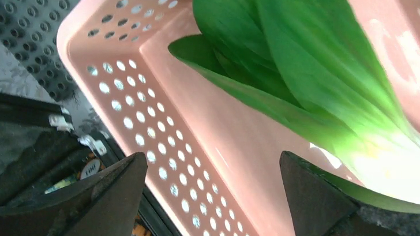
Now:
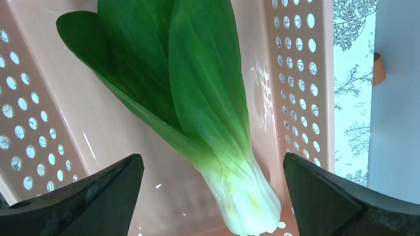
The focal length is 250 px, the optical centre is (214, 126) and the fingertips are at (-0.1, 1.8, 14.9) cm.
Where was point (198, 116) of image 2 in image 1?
[315, 86]
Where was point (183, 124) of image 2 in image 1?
[300, 99]
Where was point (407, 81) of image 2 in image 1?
out of view
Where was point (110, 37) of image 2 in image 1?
[212, 41]
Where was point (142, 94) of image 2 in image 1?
[250, 83]
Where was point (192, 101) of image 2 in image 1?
[301, 68]
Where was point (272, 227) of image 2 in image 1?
out of view
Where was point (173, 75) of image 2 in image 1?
[273, 46]
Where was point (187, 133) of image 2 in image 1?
[308, 109]
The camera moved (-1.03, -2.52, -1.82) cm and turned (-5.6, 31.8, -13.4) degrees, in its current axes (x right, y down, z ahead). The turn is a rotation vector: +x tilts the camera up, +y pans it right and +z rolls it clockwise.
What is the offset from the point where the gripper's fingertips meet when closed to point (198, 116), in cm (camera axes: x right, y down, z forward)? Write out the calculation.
Match in image 1: (315, 86)
Lens distortion: small
Corrected for the turn = (315, 86) rotated by (5.6, -31.8, 13.4) degrees = (181, 71)
Parallax in y = 71 - 116 = -45 px
Pixels from centre = 71 - 126 = -55 px
Depth = (focal length * move down - pixels from centre * move ahead) / parallax = (250 * (-2.52) - (-55) * (-1.82)) / (-45) = (-630 - 100.1) / (-45) = -730.1 / (-45) = 16.2 cm
Right of the camera = (x - centre x) * depth / focal length = (198 - 214) * 16.2 / 250 = -1.0 cm
Down from the camera = (y - centre y) * depth / focal length = (116 - 126) * 16.2 / 250 = -0.6 cm
Offset = (right, down, depth) - fingertips = (-1.0, -0.6, 16.2) - (-0.1, 1.8, 14.9) = (-0.9, -2.4, 1.3) cm
Is that point where the fingertips would close? no
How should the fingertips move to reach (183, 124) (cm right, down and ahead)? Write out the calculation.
Match in image 1: (300, 99)
Lens distortion: small
Corrected for the turn = (300, 99) rotated by (5.6, -31.8, 13.4) degrees = (165, 79)
Parallax in y = 79 - 124 = -45 px
Pixels from centre = 79 - 126 = -47 px
Depth = (focal length * move down - pixels from centre * move ahead) / parallax = (250 * (-2.52) - (-47) * (-1.82)) / (-45) = (-630 - 85.54) / (-45) = -715.54 / (-45) = 15.9 cm
Right of the camera = (x - centre x) * depth / focal length = (183 - 214) * 15.9 / 250 = -2.0 cm
Down from the camera = (y - centre y) * depth / focal length = (124 - 126) * 15.9 / 250 = -0.1 cm
Offset = (right, down, depth) - fingertips = (-2.0, -0.1, 15.9) - (-0.1, 1.8, 14.9) = (-1.9, -1.9, 1.0) cm
Is that point where the fingertips would close? no
